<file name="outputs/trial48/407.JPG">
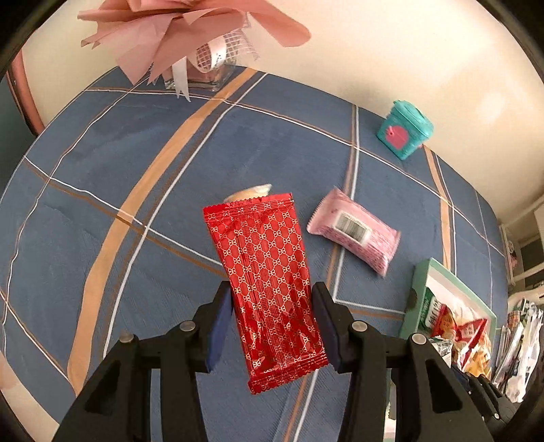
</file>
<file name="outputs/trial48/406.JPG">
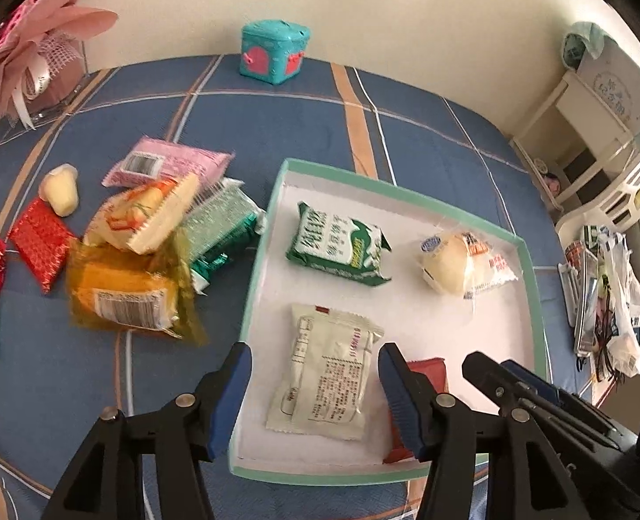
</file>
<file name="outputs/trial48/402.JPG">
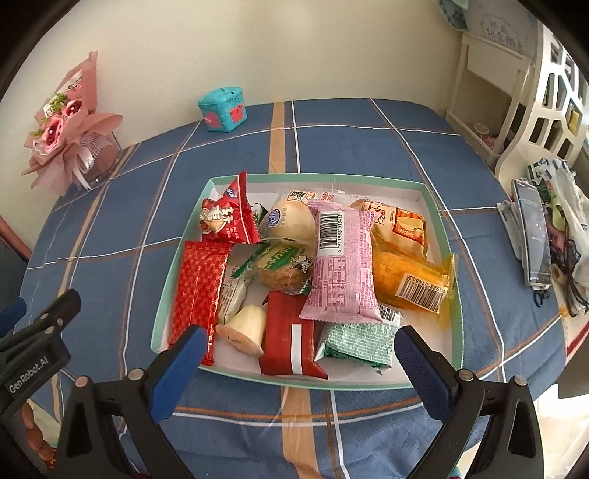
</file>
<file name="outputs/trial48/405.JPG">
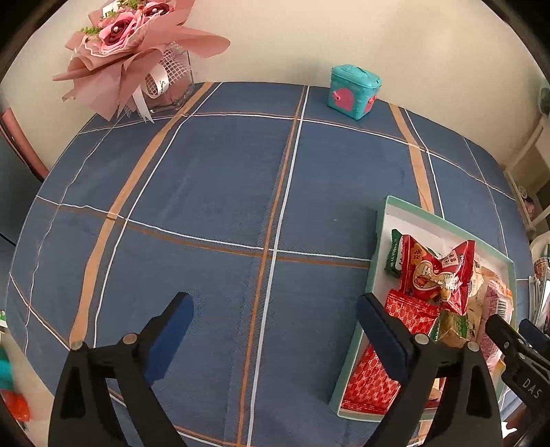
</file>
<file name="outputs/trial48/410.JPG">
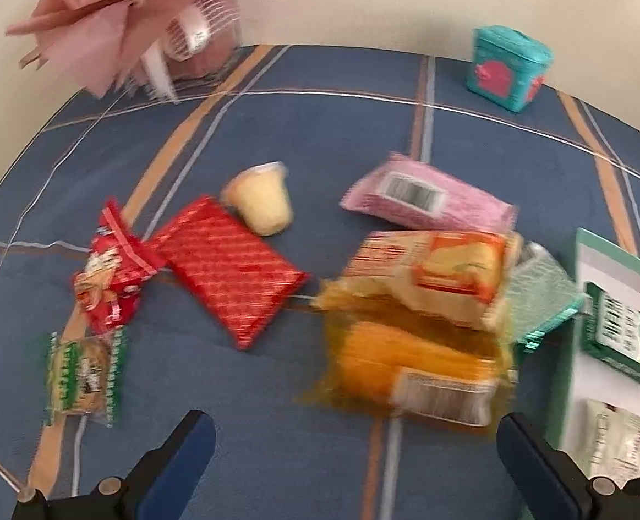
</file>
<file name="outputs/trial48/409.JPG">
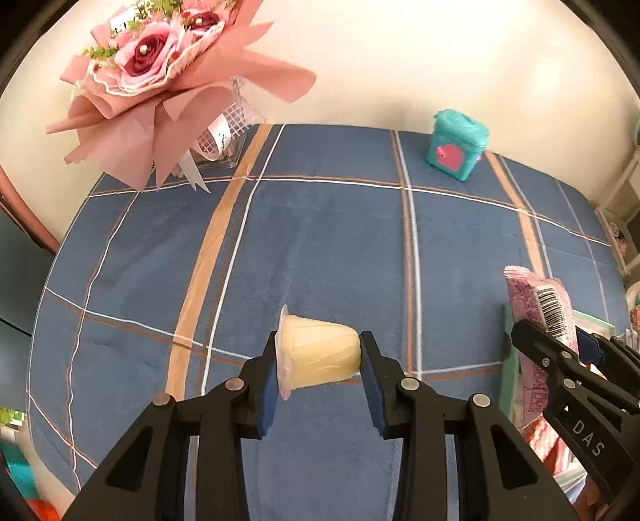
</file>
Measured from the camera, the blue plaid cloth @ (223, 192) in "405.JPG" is 246 millimetres away.
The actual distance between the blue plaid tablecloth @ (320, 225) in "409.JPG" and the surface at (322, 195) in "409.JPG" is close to 47 millimetres.
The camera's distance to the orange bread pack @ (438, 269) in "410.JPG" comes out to 144 millimetres.
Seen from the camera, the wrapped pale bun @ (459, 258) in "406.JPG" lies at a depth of 193 millimetres.
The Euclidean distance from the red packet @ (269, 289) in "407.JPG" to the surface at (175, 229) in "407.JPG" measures 123 millimetres.
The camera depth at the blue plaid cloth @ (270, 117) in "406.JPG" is 275 millimetres.
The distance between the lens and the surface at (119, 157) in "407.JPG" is 206 millimetres.
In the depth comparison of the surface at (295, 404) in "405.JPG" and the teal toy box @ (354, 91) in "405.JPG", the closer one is the surface at (295, 404) in "405.JPG".
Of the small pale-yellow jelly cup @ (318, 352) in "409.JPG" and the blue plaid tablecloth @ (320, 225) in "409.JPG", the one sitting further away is the blue plaid tablecloth.
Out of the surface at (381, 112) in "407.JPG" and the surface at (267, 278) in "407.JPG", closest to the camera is the surface at (267, 278) in "407.JPG".
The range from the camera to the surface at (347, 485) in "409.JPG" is 157 millimetres.
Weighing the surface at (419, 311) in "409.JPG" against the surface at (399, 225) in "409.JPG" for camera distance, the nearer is the surface at (419, 311) in "409.JPG".
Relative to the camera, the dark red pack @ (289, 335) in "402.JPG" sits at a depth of 179 millimetres.
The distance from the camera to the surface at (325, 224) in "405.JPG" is 229 millimetres.
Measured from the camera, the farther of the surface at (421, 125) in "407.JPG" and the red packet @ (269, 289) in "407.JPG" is the surface at (421, 125) in "407.JPG".
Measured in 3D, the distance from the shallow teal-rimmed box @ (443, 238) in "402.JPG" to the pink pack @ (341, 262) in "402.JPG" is 140 millimetres.
